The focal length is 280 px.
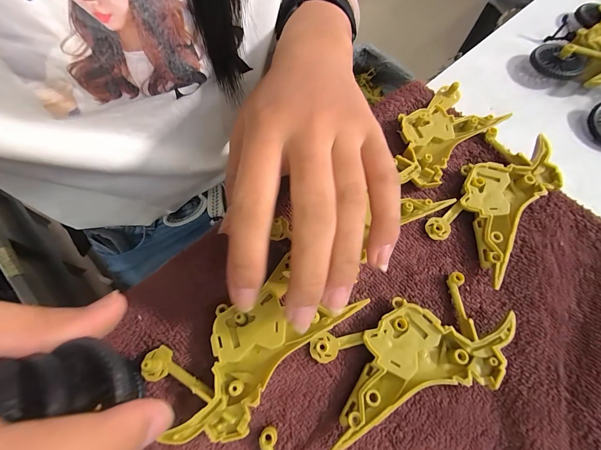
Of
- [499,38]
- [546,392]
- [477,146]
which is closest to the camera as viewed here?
[546,392]

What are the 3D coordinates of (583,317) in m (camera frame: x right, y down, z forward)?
(0.154, 0.050, 0.152)

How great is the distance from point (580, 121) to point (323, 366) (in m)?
0.26

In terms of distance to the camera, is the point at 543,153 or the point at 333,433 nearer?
the point at 333,433

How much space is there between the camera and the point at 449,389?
0.453 ft

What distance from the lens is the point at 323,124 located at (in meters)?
0.12

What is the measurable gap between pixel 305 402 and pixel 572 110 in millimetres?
280

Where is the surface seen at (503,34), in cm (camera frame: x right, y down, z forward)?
(17.8, -16.8, 24.5)

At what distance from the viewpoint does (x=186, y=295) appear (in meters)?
0.15

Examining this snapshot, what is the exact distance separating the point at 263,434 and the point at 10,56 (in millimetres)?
204

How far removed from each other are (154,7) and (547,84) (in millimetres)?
280

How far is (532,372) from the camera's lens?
13.6cm

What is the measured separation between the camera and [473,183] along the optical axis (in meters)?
0.17

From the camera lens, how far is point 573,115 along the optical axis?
21.6 cm

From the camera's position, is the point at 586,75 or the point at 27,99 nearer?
the point at 27,99

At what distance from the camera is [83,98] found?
5.95 inches

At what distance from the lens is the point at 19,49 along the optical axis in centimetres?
12.3

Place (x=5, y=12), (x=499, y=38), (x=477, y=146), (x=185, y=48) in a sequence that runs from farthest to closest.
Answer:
(x=499, y=38) → (x=477, y=146) → (x=185, y=48) → (x=5, y=12)

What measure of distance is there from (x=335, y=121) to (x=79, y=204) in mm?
236

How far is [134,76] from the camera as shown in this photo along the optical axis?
0.16 meters

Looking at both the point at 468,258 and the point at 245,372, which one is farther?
the point at 468,258

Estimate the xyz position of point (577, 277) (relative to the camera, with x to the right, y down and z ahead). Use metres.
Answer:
(0.158, 0.030, 0.158)

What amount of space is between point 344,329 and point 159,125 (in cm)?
18.5
